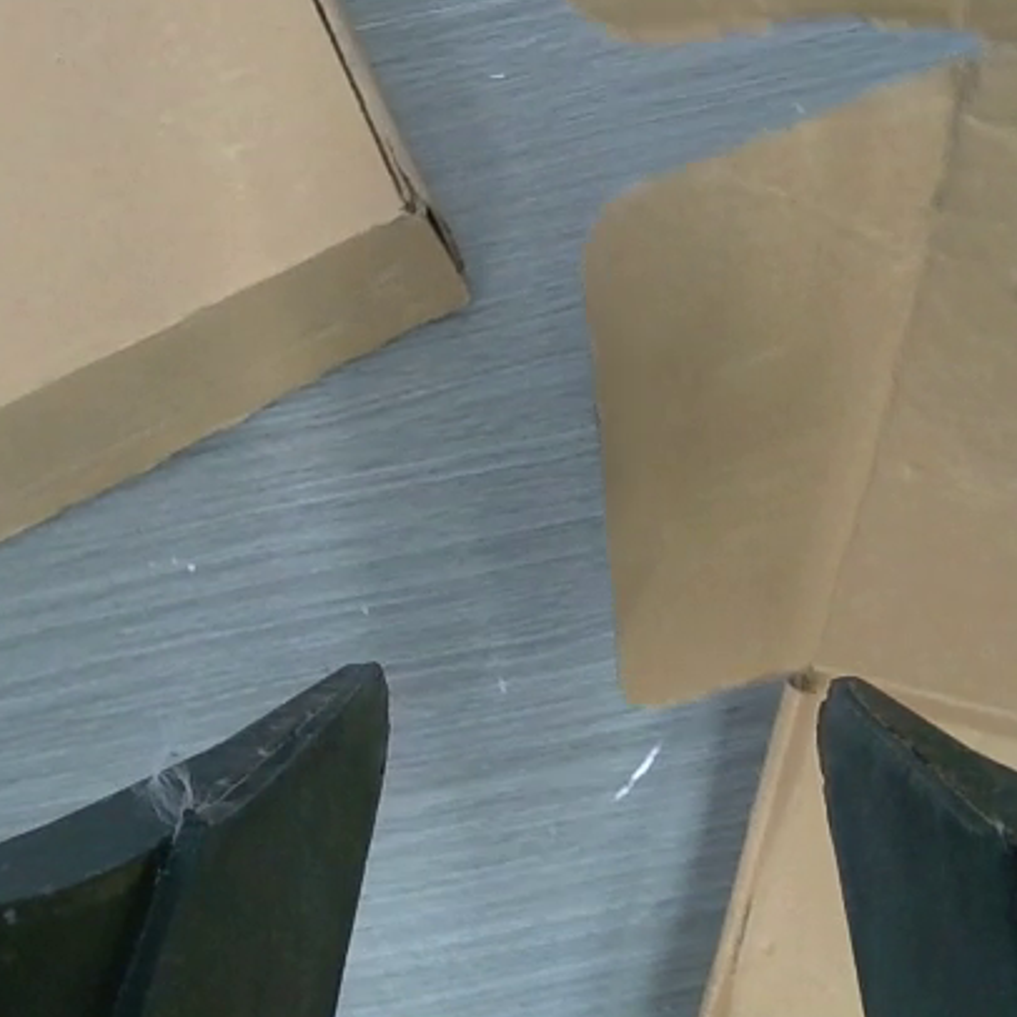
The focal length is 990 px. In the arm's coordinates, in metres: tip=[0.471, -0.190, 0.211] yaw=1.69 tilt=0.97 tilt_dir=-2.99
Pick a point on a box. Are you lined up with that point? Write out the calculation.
Box: at (118, 201)
Going straight down, the gripper lands at: (623, 666)
Offset right in the picture ≈ -0.154 m
Offset up in the picture ≈ 0.140 m
Picture right, in the arm's axes = (cos(yaw), sin(yaw)) = (cos(1.69), sin(1.69)) = (-0.119, 0.993)
Picture up, in the arm's axes = (-sin(yaw), cos(yaw)) = (-0.993, -0.119)
Move = offset right × picture right + offset up × picture up = -0.154 × (-0.119, 0.993) + 0.140 × (-0.993, -0.119) = (-0.121, -0.170) m
New position = tip + move = (0.471, -0.190) + (-0.121, -0.170) = (0.350, -0.360) m
Distance to move = √((-0.121)² + (-0.170)²) = 0.209 m
Lined up (within 0.02 m)? 0.209 ≥ 0.02, so no
